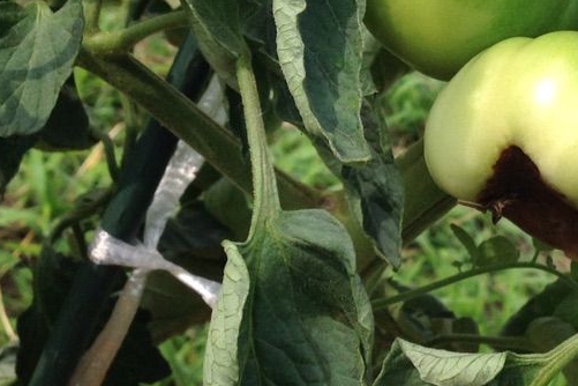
pixel (513, 28) → the white plastic tie at (158, 223) length (centimeters) ... 16
the green tomato at (561, 147) camera depth (centimeters) ... 55
distance camera to the white plastic tie at (158, 223) (centimeters) ... 70
pixel (58, 53) depth from viewpoint (centimeters) ... 57
Euclidean distance the green tomato at (561, 147) to pixel (66, 131) (centimeters) ... 20
